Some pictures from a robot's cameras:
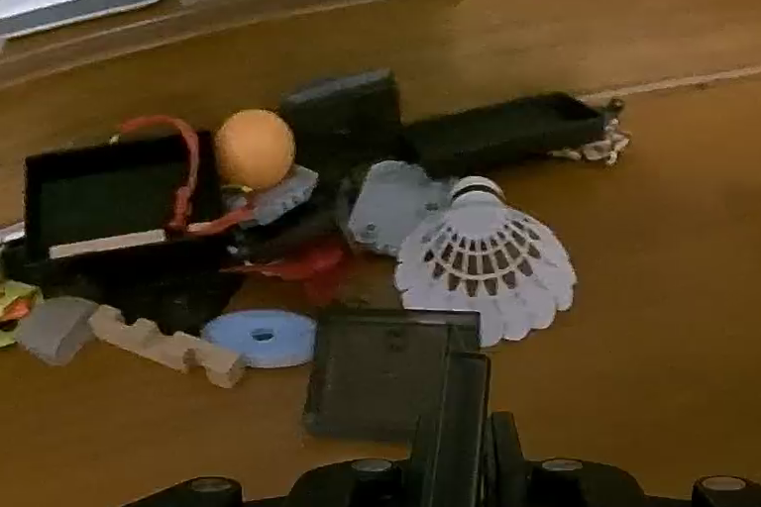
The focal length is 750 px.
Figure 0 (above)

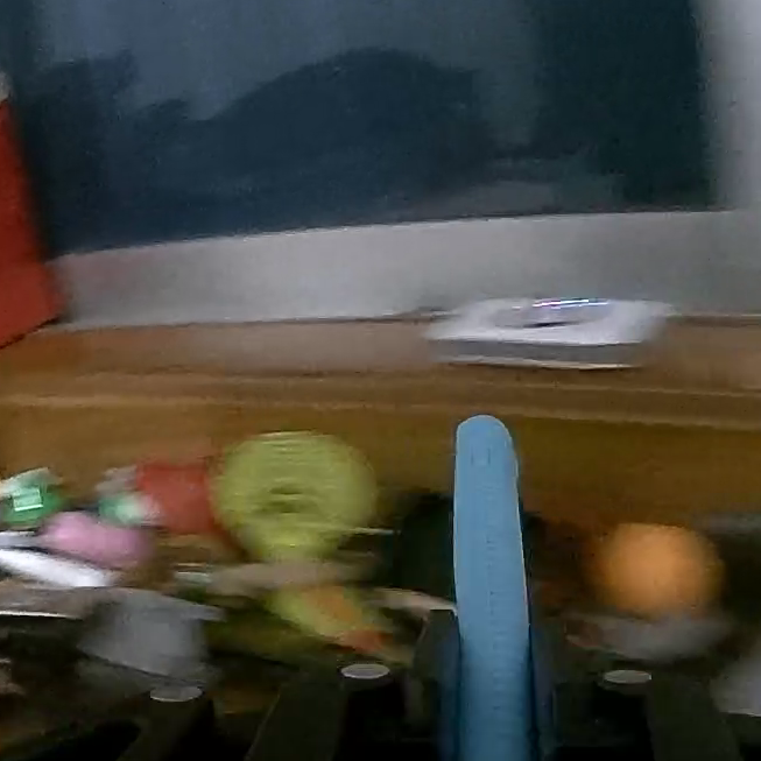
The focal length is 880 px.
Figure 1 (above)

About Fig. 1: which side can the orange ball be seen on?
right
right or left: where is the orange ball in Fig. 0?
left
